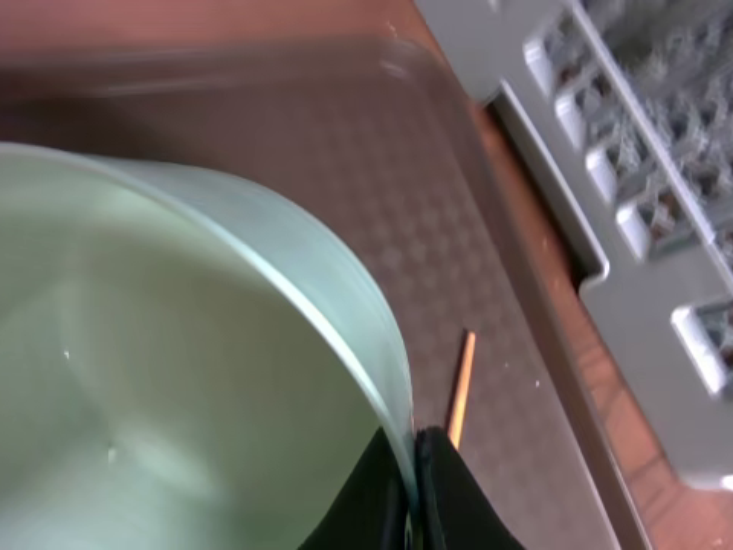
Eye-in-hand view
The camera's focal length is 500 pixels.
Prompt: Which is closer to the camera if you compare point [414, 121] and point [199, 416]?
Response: point [199, 416]

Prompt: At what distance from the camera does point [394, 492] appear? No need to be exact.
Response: 7 cm

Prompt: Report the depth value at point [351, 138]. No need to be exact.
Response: 31 cm

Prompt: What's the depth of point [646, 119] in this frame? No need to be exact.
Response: 26 cm

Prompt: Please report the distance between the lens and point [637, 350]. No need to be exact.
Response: 32 cm

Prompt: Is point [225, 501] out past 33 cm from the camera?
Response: no

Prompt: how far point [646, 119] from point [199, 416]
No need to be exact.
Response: 27 cm

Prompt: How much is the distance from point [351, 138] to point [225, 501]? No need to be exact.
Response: 23 cm

